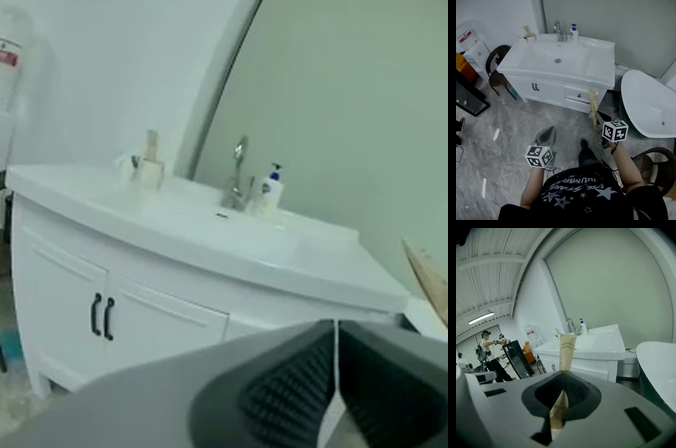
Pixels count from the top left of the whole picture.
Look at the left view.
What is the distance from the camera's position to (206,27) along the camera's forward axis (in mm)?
907

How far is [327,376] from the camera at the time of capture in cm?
9.5

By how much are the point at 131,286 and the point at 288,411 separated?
584 mm

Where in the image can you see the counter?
(191, 231)

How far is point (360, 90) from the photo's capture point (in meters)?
0.917

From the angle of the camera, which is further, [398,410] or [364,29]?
[364,29]

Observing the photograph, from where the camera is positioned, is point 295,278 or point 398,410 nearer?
point 398,410

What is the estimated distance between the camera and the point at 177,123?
1003mm

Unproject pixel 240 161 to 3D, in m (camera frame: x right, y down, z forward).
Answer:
(0.048, -0.219, 0.895)

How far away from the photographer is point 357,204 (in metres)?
1.020

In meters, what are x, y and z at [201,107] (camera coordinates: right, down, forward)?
(-0.116, -0.471, 1.036)

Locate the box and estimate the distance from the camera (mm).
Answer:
(445, 295), 187 mm

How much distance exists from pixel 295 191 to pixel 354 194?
270 mm

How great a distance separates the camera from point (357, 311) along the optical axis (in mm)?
485

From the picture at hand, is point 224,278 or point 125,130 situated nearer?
point 224,278

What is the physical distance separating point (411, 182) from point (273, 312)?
92.0cm

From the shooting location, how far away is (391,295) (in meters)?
0.456

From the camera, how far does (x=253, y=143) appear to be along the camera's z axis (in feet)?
3.591

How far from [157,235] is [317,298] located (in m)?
0.346
